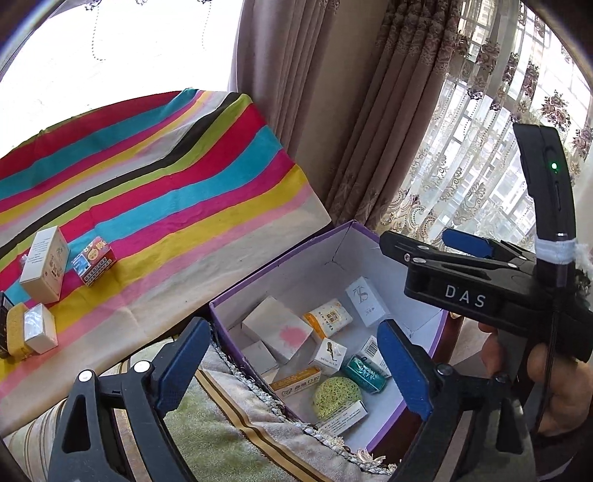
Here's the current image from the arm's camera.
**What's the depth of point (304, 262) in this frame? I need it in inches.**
14.7 in

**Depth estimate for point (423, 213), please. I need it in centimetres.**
93.4 cm

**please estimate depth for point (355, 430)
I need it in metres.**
0.232 m

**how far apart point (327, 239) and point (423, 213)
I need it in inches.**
31.7 in

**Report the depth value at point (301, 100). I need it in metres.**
0.596 m

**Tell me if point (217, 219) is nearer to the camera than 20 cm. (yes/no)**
No

